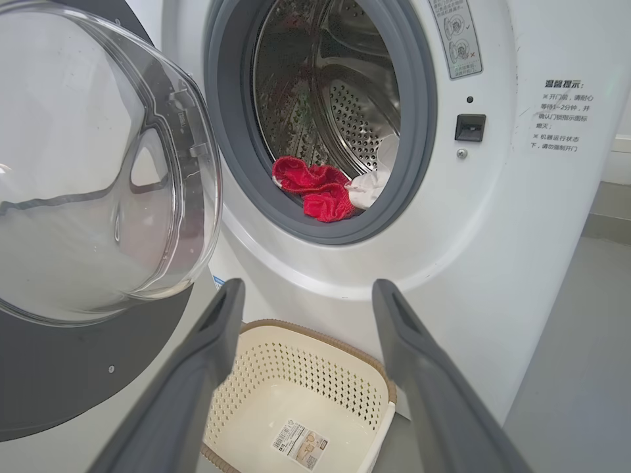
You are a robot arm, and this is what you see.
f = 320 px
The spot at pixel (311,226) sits 0.431 metres from the camera.
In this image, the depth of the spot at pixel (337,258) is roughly 0.430 metres.
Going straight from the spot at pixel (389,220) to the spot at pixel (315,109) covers 0.365 metres.
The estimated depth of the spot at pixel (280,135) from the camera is 0.526 metres.
